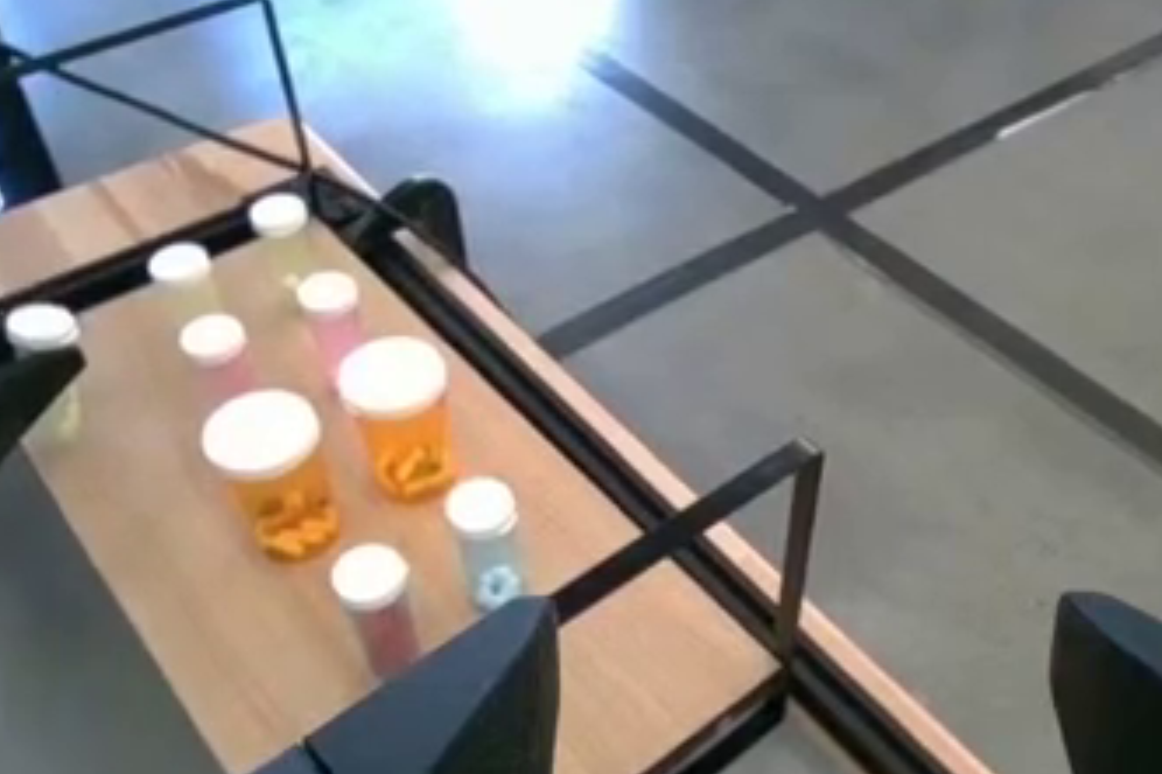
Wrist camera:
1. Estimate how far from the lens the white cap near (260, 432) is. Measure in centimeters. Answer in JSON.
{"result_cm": 45.7}
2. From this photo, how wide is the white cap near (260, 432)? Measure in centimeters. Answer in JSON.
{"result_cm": 4.5}
